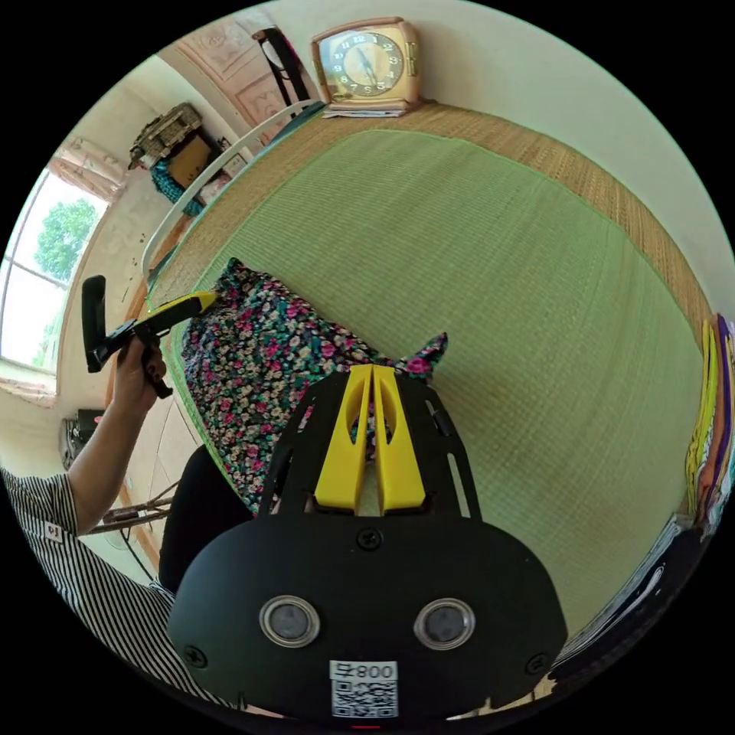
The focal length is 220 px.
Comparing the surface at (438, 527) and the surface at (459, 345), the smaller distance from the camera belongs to the surface at (438, 527).
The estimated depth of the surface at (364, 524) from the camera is 4.7 cm.
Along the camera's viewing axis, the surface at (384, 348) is 22.3 cm out.
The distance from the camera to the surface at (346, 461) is 7.1 cm.
